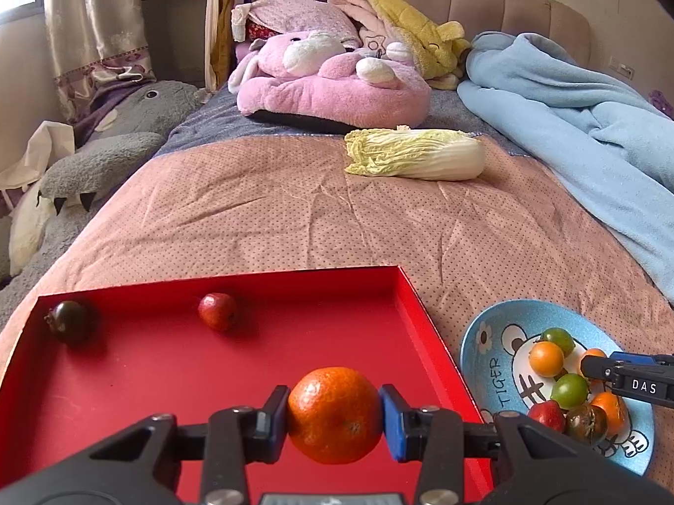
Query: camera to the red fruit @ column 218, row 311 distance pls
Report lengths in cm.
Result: The camera is 27.5 centimetres from the red fruit @ column 218, row 311.
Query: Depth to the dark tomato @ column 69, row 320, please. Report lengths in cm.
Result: Depth: 24.2 centimetres.
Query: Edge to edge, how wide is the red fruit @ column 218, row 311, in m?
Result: I'd say 0.031 metres.
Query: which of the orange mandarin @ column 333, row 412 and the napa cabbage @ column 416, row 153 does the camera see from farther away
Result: I'd go with the napa cabbage.
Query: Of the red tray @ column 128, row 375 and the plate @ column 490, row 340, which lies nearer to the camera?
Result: the red tray
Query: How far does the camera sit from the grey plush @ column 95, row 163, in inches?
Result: It's roughly 26.7 inches from the lens.
